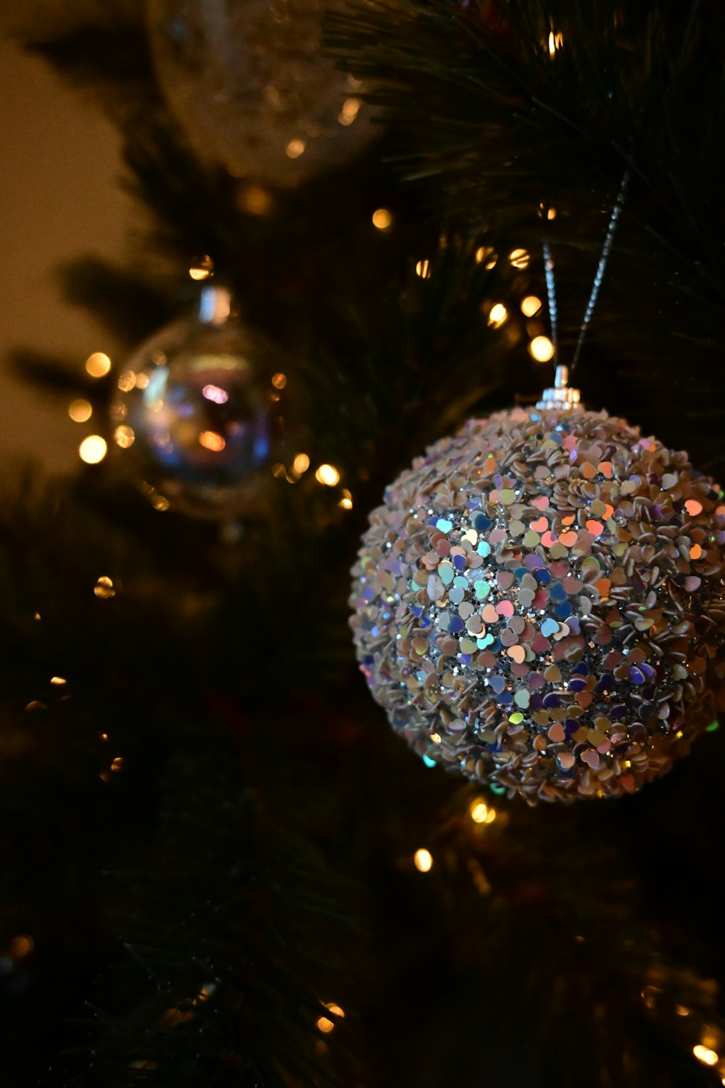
If I'm looking through this camera, how far away is the surface at (x=473, y=701)?

20.1 centimeters

Estimate the distance from the camera to the beaded hanging string.

22.4 centimeters

For this image, is the camera closer to the blurred silver bauble seen at (x=200, y=413) or not, when compared with the surface at (x=681, y=76)? (yes/no)

No

Between the surface at (x=88, y=372) and the surface at (x=687, y=793), which is at greater depth?

The surface at (x=88, y=372)

How distant is the surface at (x=687, y=793) from the beaded hanging string seen at (x=589, y=309)?

17.4 centimeters

